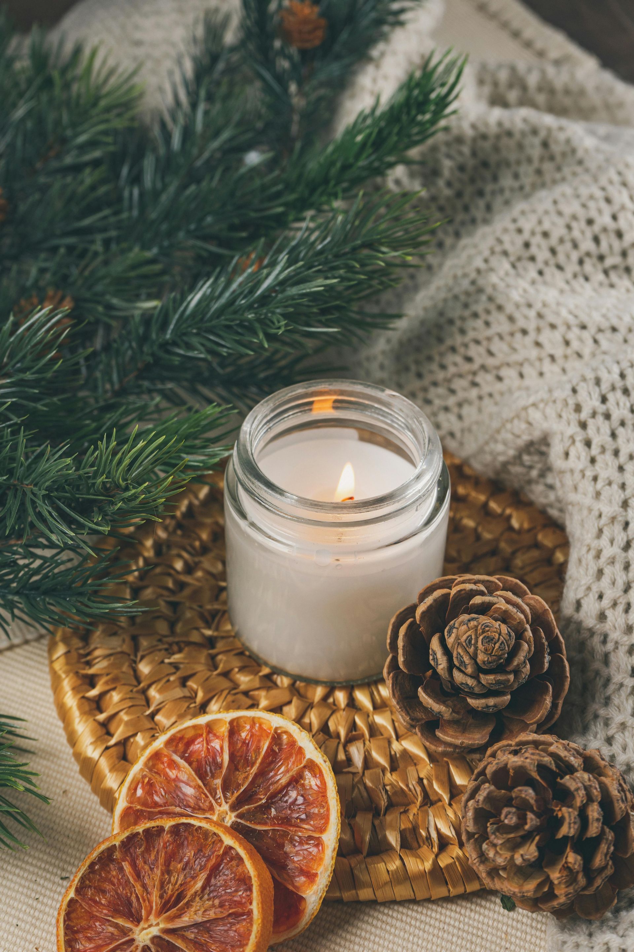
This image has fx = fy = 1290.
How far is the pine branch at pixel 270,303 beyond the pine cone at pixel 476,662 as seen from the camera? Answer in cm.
Approx. 5.7 centimetres
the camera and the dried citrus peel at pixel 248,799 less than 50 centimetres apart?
Yes
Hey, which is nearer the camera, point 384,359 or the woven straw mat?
The woven straw mat
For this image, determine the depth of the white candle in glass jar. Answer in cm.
Approx. 37.8 centimetres
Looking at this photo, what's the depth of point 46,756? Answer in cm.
Approx. 40.8 centimetres
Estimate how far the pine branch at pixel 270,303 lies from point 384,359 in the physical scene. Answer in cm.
Approx. 8.1 centimetres
